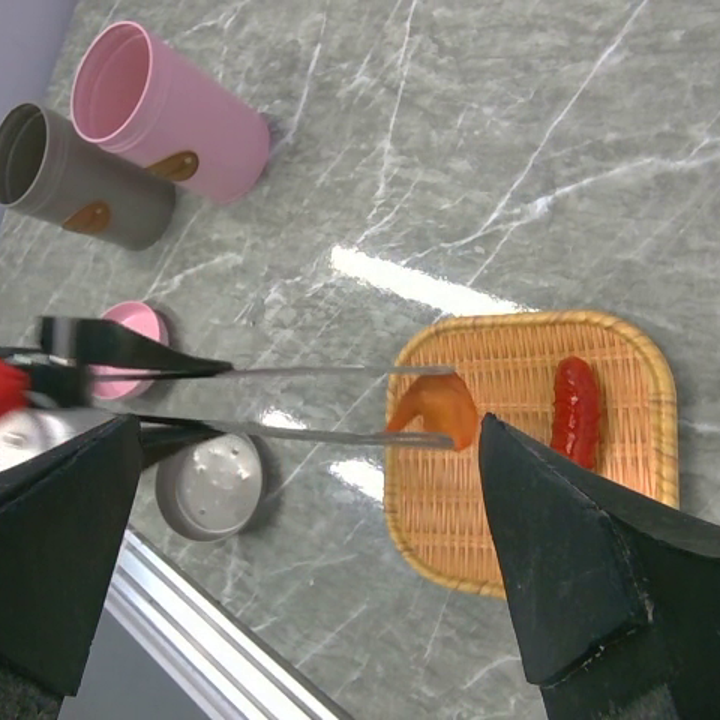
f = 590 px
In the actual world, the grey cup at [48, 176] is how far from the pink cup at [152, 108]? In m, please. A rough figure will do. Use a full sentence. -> The estimated distance from the pink cup at [152, 108] to the grey cup at [48, 176] is 0.13 m.
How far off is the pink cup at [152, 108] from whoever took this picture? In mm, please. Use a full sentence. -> The distance between the lens and the pink cup at [152, 108] is 480 mm.
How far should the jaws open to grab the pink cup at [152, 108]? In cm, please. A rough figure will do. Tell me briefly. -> The pink cup at [152, 108] is approximately 10 cm in width.
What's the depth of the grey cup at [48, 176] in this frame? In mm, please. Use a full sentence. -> From the lens, the grey cup at [48, 176] is about 539 mm away.
